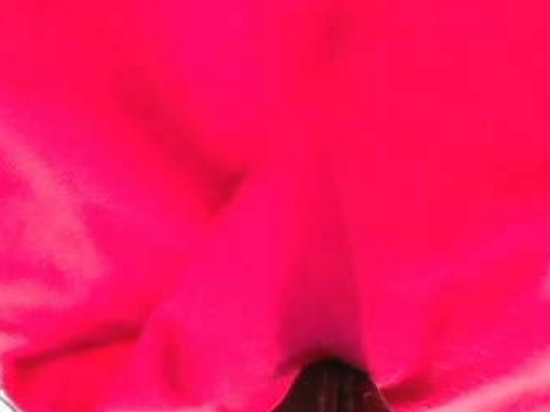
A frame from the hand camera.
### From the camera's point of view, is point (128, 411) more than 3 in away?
Yep.

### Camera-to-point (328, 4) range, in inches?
3.7 in.

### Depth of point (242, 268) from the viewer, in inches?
4.8 in.

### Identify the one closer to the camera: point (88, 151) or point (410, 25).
Point (410, 25).

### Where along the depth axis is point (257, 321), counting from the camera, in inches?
5.0 in.

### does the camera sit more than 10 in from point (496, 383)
Nope.

